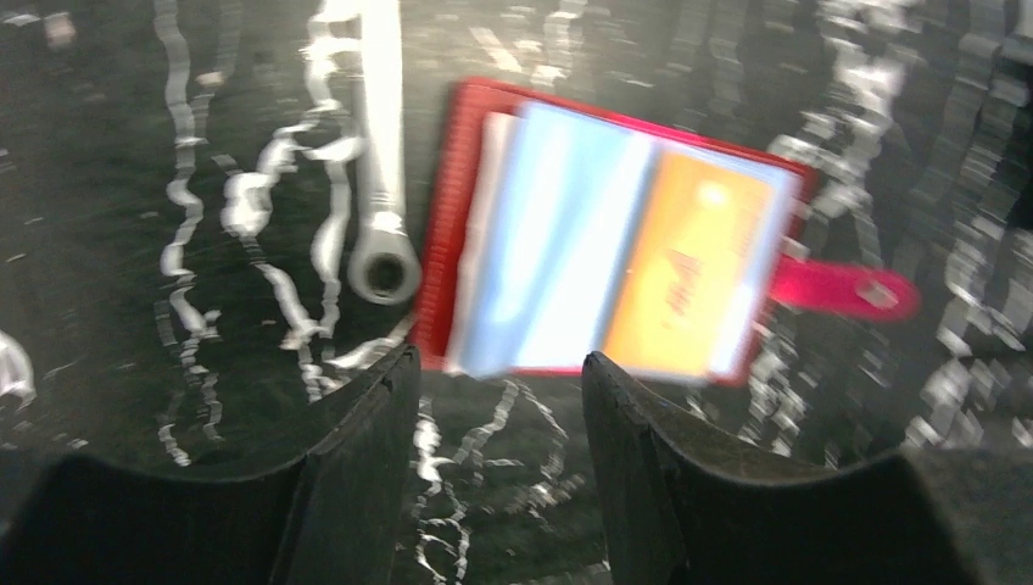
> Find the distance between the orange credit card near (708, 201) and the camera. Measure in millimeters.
209 millimeters
